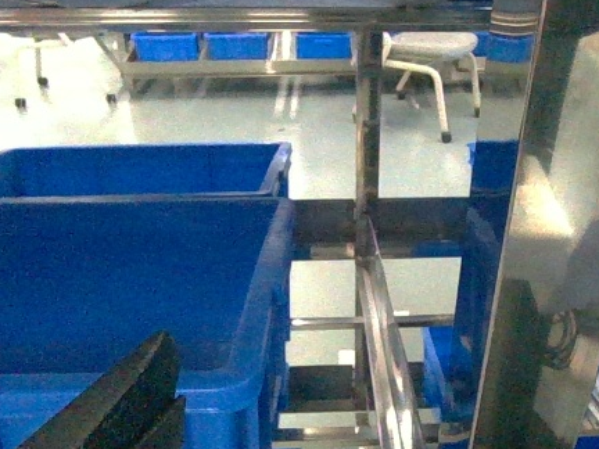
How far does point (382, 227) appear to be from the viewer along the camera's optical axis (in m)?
1.003

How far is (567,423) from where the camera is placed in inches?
6.63

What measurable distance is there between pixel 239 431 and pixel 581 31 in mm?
280

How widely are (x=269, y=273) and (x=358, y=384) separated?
85.0 cm

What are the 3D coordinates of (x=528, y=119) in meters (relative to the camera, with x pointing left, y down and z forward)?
(-0.052, -0.024, 0.123)

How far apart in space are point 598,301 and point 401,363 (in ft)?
1.585

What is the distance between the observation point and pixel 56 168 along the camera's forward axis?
3.262 ft

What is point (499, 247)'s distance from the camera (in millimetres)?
143

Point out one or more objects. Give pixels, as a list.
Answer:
- shiny steel post [574, 227]

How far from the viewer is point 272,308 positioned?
1.245 feet

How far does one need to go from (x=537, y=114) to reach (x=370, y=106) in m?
0.808

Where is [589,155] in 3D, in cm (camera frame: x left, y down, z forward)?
(-6.8, -1.6, 12.5)

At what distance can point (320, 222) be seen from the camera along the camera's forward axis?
3.286 ft

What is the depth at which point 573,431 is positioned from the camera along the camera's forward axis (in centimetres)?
17.1

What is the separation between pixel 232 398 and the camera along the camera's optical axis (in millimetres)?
283
